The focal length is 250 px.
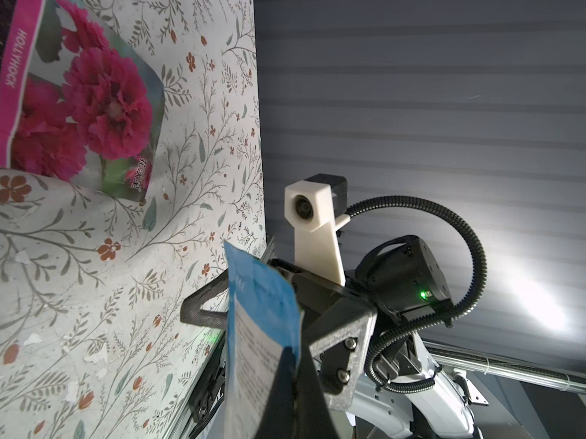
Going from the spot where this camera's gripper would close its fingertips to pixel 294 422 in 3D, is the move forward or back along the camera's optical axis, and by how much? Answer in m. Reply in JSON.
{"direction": "back", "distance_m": 0.032}

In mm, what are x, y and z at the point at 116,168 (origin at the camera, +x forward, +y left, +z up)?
(203, 147, 40)

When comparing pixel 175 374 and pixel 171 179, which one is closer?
pixel 171 179

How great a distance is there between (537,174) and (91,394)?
2.416 ft

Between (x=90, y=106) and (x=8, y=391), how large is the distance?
18.1 centimetres

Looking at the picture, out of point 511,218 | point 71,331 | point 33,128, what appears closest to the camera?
point 33,128

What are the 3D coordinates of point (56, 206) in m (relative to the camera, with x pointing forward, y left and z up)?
(0.163, 0.158, 0.008)

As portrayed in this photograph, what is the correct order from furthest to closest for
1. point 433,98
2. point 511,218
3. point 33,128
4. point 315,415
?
point 511,218
point 433,98
point 33,128
point 315,415

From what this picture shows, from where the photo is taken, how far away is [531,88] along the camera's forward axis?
0.432m

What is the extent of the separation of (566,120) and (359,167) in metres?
0.358

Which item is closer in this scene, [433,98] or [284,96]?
[433,98]

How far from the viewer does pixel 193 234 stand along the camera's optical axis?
0.321 m

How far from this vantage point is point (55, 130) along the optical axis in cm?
15.8

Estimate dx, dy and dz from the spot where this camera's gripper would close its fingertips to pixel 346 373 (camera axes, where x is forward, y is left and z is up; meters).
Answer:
(0.059, -0.034, -0.039)

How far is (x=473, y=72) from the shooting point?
442mm

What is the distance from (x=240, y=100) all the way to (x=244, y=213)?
7.38 inches

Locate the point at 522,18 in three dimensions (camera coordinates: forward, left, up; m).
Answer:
(0.398, -0.367, 0.303)

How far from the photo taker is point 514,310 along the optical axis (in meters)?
0.619

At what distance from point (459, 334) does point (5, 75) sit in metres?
0.914

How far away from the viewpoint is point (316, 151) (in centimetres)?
56.8

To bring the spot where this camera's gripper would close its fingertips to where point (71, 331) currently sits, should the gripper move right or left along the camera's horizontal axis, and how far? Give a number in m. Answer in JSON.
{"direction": "left", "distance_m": 0.164}

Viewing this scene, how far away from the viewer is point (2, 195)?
13.6 cm

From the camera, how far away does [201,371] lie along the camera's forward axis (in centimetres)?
38.4

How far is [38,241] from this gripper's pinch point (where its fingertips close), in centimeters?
17.6

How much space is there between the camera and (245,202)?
47.4 cm

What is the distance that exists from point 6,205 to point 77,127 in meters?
0.063

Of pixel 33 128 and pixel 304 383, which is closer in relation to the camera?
pixel 304 383
